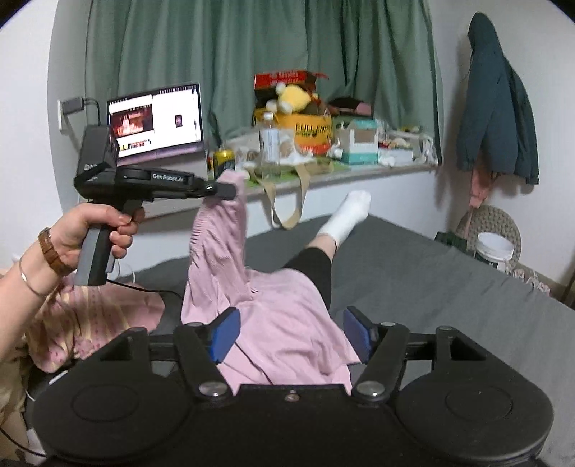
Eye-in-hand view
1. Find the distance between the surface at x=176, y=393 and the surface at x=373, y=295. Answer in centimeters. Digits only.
54
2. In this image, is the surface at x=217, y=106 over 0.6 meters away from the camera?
Yes
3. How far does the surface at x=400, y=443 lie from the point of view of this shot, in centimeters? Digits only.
4
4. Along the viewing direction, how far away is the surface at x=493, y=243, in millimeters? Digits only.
1186
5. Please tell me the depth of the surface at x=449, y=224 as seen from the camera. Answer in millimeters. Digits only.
1657
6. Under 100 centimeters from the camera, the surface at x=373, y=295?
Yes
